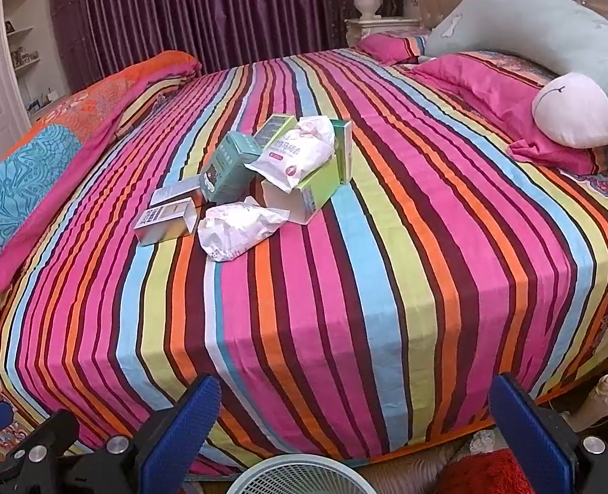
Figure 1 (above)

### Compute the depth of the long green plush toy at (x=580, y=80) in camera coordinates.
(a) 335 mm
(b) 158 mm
a

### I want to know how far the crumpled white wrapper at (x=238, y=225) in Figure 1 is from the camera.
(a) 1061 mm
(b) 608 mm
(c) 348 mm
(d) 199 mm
c

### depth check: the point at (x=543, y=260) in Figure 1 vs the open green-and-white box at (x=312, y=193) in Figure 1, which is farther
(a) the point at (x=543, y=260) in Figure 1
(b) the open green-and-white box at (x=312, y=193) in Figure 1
b

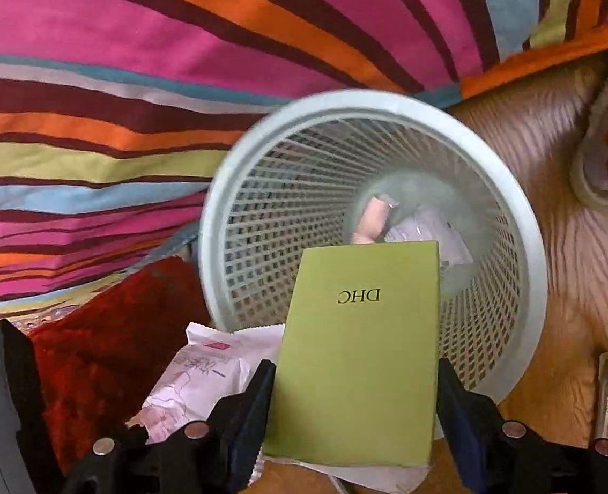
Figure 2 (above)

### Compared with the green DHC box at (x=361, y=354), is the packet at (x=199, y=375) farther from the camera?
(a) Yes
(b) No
a

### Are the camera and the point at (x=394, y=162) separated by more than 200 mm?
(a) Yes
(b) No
a

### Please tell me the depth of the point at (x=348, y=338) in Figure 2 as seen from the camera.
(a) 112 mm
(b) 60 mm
a

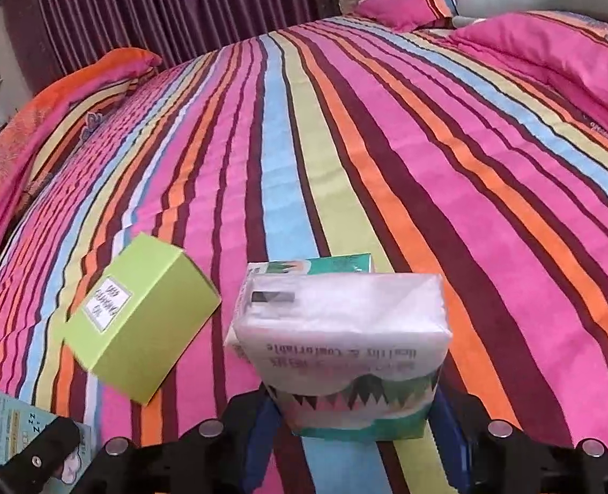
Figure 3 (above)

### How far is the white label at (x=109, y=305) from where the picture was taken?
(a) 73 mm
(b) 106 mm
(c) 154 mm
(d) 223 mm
c

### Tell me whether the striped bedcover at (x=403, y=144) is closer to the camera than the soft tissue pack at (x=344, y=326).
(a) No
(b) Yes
a

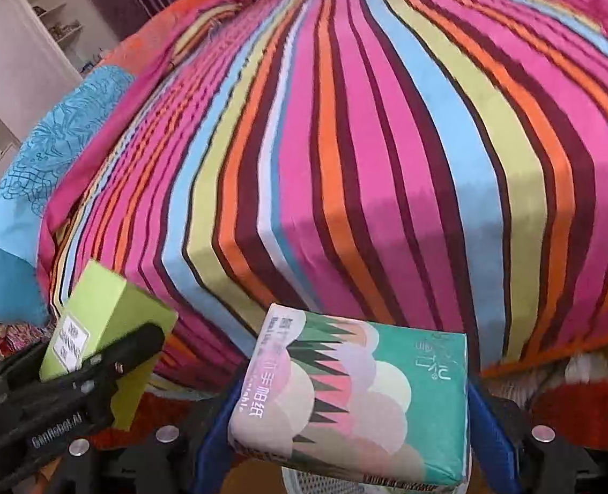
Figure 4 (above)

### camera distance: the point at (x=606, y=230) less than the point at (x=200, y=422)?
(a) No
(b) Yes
a

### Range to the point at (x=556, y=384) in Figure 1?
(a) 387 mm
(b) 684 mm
a

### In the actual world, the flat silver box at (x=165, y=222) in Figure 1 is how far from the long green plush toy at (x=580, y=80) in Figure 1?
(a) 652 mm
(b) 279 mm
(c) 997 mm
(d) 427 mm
a

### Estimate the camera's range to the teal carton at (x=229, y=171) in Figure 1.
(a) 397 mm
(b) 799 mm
a

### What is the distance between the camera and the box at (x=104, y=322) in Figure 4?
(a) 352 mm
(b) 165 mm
b

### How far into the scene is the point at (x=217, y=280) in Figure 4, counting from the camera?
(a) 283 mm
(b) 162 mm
a

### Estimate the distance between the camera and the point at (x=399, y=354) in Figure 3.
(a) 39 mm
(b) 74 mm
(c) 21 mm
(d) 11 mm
b

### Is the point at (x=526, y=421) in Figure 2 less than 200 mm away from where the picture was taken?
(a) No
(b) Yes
a

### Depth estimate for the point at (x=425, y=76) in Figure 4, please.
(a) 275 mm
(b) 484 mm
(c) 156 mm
a

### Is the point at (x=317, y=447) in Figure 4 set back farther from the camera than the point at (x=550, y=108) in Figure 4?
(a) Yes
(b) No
b

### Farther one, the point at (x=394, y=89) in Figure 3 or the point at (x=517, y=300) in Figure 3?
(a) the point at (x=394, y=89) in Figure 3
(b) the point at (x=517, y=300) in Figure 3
a

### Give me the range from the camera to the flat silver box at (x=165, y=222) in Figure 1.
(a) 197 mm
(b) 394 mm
b

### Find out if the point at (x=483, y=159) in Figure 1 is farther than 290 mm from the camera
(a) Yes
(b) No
a

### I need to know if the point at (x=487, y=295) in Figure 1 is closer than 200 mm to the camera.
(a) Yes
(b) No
b

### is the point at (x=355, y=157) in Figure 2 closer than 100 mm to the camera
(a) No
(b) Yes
a

